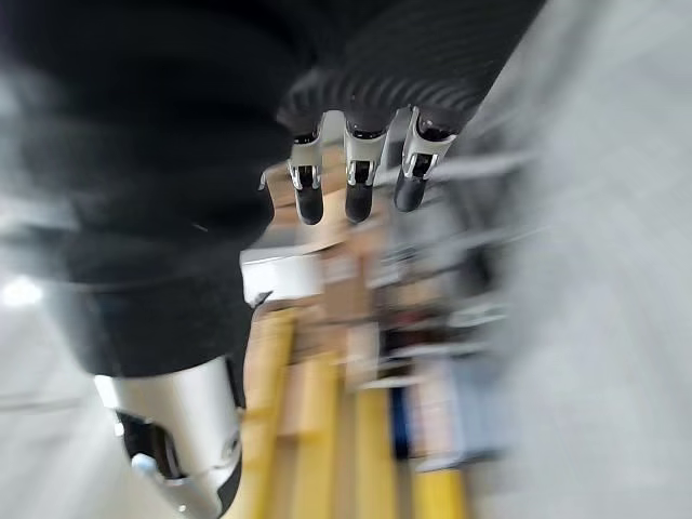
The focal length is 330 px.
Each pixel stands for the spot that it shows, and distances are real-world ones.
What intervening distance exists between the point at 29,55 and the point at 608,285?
3.786ft

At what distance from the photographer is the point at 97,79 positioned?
35 mm

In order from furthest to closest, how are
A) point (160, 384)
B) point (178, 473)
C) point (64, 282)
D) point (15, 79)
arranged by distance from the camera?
point (178, 473), point (160, 384), point (64, 282), point (15, 79)

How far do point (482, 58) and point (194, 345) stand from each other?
77 mm

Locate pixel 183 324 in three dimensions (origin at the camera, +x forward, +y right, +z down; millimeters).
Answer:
(69, -32, 11)

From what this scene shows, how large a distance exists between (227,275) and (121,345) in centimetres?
2.7

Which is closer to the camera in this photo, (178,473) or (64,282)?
(64,282)

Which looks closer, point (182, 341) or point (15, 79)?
point (15, 79)

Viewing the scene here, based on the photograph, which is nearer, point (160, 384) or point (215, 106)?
point (215, 106)

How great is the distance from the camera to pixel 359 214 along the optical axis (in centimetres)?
18.2

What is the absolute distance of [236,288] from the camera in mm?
71

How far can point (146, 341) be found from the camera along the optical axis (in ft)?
0.226

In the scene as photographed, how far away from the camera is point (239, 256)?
0.220 ft

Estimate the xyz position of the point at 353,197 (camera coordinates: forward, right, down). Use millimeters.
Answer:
(169, 8, -40)

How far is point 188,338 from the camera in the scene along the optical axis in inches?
2.83

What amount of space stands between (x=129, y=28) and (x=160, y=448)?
0.466 ft

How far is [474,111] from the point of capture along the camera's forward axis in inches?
2.85

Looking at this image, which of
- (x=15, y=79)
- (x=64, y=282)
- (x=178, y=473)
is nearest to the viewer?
(x=15, y=79)

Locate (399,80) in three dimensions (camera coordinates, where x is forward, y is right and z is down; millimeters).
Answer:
(50, 10, -30)

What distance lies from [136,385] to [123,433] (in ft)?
0.225

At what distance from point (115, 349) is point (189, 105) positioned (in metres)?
0.054

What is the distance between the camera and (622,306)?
2.801ft

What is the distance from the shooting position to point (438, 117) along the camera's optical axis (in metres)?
0.078
